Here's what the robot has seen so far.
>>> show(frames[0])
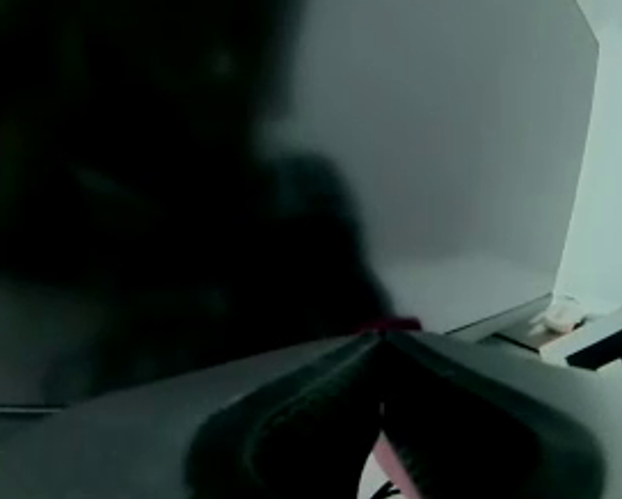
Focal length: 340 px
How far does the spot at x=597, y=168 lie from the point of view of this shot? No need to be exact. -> 854 mm
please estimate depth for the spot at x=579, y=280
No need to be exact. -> 945 mm
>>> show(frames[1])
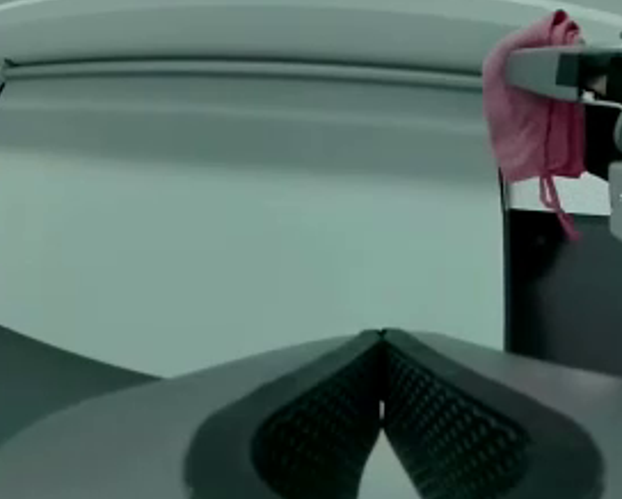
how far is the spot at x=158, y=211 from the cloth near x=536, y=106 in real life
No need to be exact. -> 874 mm
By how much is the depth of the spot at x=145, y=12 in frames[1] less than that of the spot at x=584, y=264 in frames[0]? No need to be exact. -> 167 mm
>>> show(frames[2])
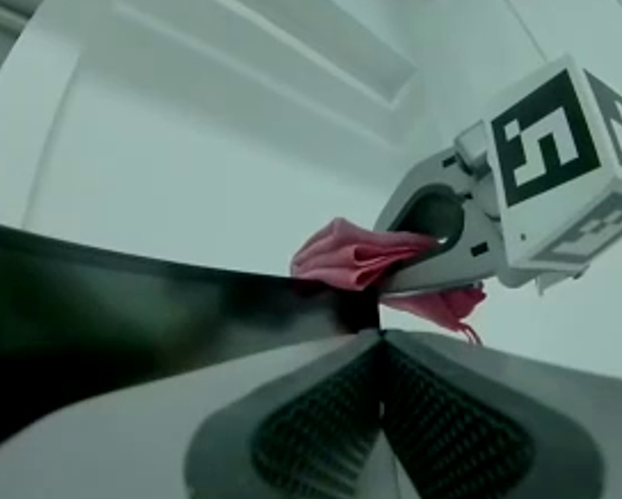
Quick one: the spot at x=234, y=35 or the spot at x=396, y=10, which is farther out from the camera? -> the spot at x=396, y=10
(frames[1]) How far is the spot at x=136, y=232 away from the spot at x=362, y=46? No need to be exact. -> 761 mm
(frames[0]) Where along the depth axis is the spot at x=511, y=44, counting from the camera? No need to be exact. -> 191 mm
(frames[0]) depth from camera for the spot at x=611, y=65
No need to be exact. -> 745 mm
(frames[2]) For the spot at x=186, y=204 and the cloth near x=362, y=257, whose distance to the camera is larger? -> the spot at x=186, y=204
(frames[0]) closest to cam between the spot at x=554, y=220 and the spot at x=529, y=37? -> the spot at x=529, y=37
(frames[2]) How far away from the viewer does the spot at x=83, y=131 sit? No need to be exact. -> 437 mm
